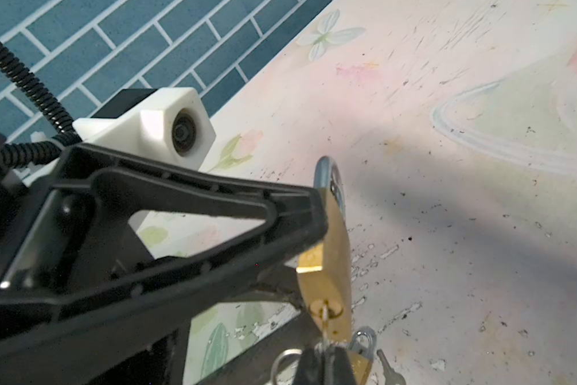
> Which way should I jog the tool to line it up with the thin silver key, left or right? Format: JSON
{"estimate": "right"}
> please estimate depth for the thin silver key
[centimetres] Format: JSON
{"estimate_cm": 24.5}
